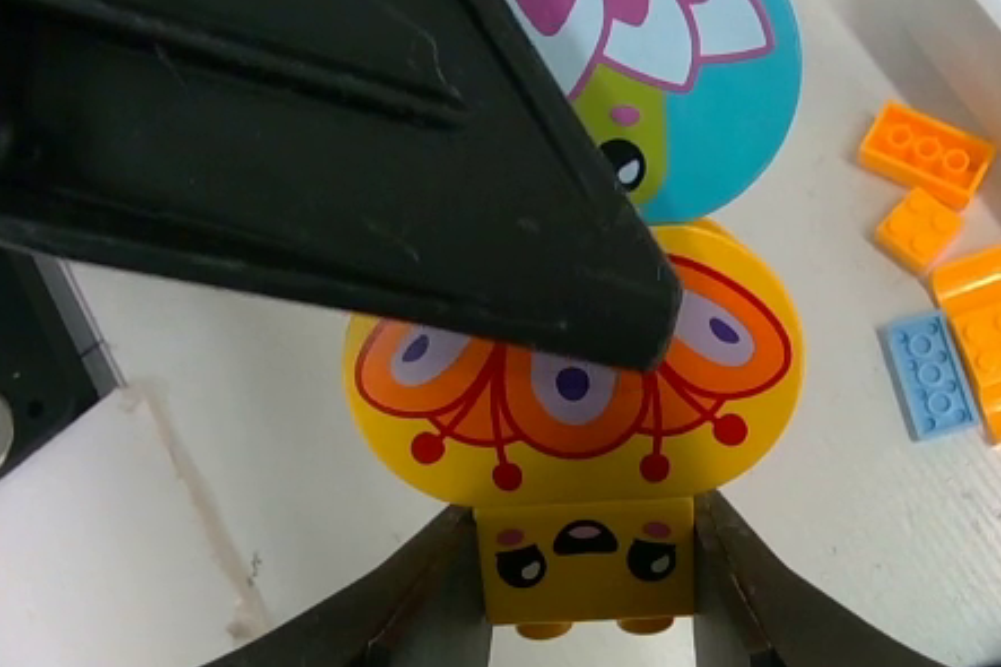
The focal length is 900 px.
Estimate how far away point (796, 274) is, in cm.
24.5
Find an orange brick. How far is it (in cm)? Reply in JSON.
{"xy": [920, 229], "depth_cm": 23.2}
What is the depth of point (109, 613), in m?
0.268
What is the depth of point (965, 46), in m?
0.220
